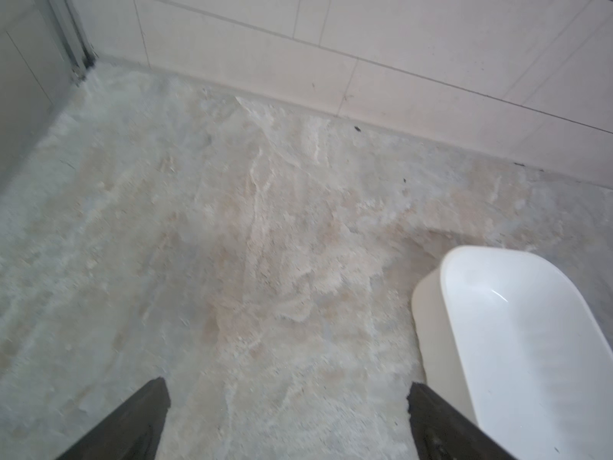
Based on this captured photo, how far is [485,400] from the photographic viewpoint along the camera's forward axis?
0.865 ft

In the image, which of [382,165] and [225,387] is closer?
[225,387]

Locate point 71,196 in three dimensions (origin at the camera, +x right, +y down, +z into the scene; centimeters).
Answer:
(-24.6, -3.2, 25.8)

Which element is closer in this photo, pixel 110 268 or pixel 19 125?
pixel 110 268

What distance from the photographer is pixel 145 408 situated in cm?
7.2

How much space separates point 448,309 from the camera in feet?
0.780

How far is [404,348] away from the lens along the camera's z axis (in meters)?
0.272

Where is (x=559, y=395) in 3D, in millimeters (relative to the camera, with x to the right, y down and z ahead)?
(263, 161, 277)

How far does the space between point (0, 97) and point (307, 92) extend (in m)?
0.370

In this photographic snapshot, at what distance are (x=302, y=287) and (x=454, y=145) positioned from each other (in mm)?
374

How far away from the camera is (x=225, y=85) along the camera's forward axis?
39.5cm

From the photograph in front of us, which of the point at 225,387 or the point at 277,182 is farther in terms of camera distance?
the point at 277,182

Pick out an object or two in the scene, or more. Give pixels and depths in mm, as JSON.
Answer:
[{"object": "bin", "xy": [430, 337], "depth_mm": 256}]

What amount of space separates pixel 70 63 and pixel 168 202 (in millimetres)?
263

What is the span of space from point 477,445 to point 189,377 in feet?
0.713

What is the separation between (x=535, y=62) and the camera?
36.1 centimetres

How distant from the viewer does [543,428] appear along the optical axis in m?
0.271

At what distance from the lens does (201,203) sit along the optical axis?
290 millimetres
